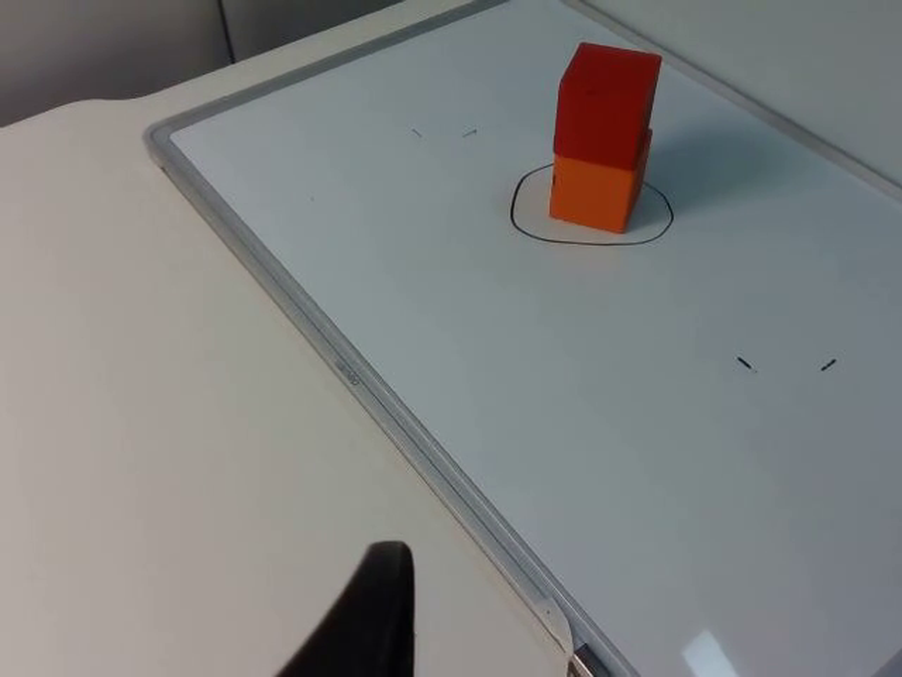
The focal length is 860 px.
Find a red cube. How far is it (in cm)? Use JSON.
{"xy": [606, 99], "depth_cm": 49.9}
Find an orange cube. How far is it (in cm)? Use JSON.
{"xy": [599, 192], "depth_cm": 54.5}
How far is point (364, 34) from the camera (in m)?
0.750
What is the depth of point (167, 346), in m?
0.519
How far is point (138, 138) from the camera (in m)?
0.658
